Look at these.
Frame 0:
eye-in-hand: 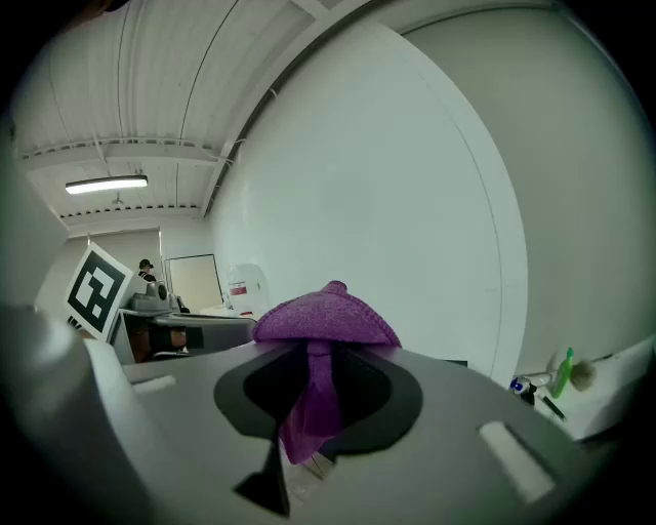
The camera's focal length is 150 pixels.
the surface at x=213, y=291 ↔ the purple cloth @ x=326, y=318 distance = 4247 millimetres
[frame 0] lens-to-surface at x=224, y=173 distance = 2200 millimetres
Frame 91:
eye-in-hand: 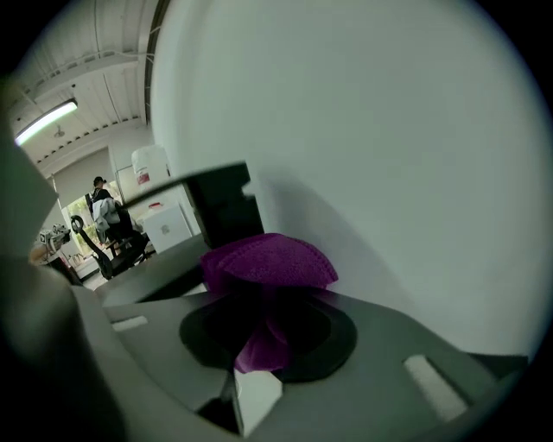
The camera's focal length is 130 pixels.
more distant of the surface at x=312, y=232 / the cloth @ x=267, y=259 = The surface at x=312, y=232
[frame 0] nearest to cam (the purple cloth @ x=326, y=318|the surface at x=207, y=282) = The purple cloth @ x=326, y=318
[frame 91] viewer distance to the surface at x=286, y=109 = 92 millimetres
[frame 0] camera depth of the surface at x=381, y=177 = 592 millimetres
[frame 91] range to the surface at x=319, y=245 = 133 millimetres
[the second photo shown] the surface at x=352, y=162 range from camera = 80 millimetres
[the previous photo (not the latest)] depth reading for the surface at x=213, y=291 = 3219 millimetres
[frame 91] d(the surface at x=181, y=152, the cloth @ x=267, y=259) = 514 millimetres
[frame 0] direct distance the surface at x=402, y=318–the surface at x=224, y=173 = 3181 millimetres
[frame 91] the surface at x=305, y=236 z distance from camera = 142 millimetres
